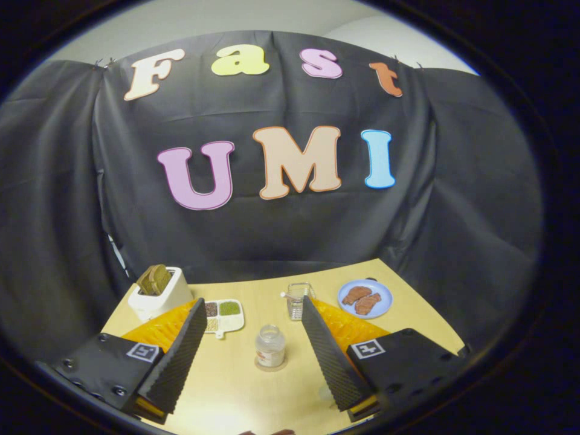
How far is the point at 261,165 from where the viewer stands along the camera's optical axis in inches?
27.93

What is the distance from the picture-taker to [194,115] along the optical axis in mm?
581

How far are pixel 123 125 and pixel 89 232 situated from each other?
547 mm

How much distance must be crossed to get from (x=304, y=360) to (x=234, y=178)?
0.718m

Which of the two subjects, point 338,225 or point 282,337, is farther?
point 338,225

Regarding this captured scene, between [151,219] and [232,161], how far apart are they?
436 mm

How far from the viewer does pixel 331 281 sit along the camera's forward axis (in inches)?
28.10

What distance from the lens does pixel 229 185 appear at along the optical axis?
710mm

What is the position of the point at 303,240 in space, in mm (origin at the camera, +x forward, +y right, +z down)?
(858, 61, 112)

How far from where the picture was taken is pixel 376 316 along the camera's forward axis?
19.35 inches

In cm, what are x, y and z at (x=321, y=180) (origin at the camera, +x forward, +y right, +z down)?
(77.9, 13.0, -17.0)

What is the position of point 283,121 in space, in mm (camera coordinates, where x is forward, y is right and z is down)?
(662, -9, -414)

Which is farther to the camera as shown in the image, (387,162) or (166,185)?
(387,162)

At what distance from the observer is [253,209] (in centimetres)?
76.7

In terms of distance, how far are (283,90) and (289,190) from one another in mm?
467

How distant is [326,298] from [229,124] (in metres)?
0.790

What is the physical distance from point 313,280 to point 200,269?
1.648 ft

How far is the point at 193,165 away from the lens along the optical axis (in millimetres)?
655

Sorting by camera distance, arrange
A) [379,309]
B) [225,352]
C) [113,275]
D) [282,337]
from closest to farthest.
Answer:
[282,337] < [225,352] < [379,309] < [113,275]

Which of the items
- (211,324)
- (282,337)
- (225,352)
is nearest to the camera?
(282,337)

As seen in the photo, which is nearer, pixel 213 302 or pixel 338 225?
pixel 213 302

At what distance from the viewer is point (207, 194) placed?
0.704 metres

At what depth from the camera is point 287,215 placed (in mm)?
806
